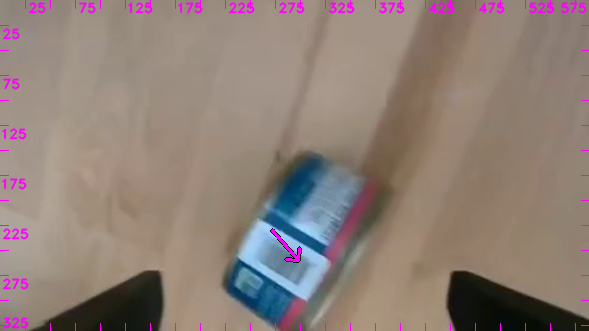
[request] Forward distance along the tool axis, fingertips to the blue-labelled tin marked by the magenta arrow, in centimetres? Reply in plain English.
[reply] The forward offset of the blue-labelled tin marked by the magenta arrow from the gripper's fingertips along the approach axis is 6.8 cm.
